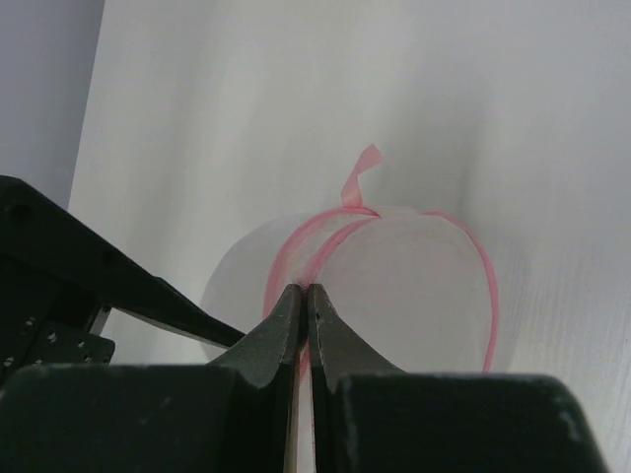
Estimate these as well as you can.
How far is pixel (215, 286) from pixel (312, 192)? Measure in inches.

Just about 6.1 in.

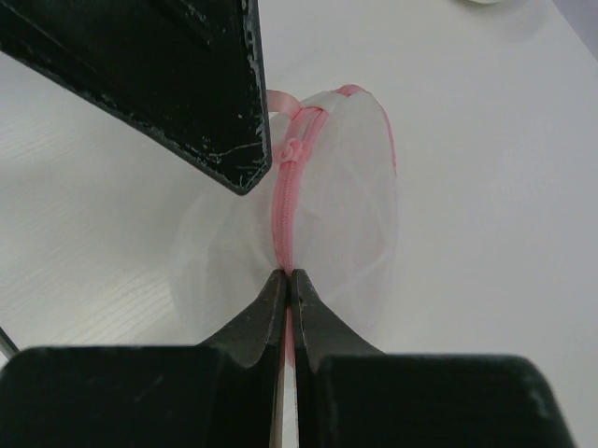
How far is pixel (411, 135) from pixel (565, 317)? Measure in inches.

Just about 9.7 in.

